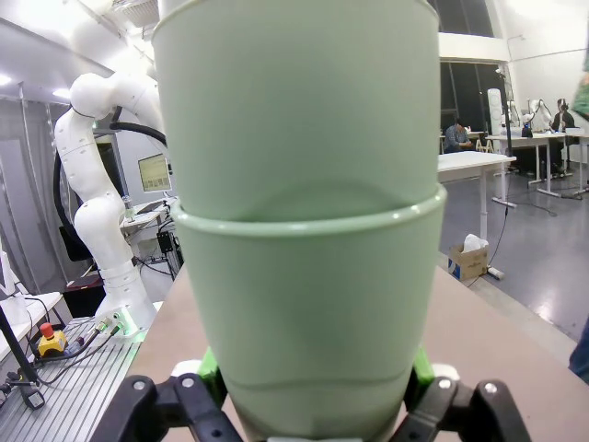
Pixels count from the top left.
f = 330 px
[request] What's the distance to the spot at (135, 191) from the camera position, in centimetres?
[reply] 367.1 centimetres.
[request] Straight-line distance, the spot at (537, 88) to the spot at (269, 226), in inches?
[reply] 260.8 inches.
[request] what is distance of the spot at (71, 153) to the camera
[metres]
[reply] 0.669 metres.
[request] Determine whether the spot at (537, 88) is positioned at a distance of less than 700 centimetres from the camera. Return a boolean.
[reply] True
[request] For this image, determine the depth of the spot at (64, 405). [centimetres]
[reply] 56.4 centimetres.
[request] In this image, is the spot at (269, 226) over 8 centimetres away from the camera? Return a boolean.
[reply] False
